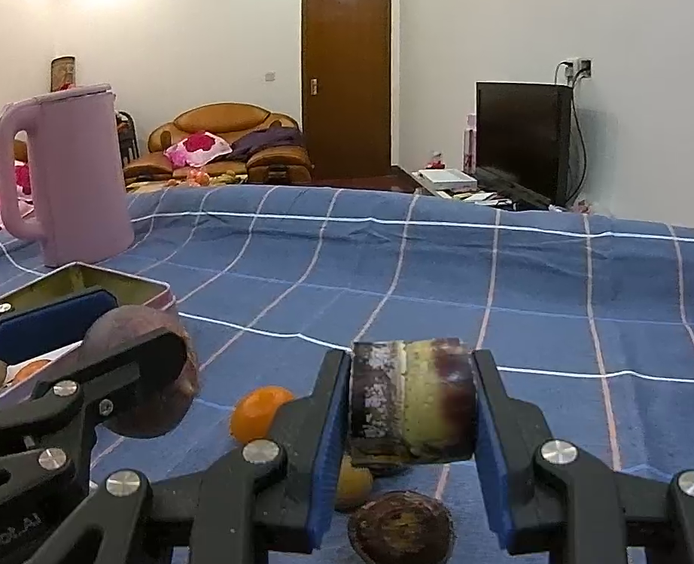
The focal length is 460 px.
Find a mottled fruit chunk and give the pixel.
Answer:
(411, 408)

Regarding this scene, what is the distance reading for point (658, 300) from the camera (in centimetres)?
34.2

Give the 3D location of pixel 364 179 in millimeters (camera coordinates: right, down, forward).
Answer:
(170, -1023, 4562)

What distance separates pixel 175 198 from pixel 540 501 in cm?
61.2

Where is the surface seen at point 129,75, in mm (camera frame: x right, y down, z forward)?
(-2200, -1947, 3865)

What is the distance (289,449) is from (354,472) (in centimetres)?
12.7

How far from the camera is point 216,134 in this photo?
382.4 centimetres

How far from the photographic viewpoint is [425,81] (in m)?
3.403

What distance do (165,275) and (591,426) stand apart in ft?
1.367

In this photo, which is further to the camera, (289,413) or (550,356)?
(550,356)

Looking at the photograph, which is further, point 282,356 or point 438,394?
point 282,356

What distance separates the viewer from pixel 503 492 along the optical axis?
7.1 cm

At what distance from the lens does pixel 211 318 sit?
1.261 feet

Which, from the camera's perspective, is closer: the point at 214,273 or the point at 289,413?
the point at 289,413

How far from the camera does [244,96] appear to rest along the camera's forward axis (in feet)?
13.540

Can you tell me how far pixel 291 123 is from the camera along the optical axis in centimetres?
398.3

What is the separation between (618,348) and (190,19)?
182.92 inches

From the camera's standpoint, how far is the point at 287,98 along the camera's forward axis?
13.797ft
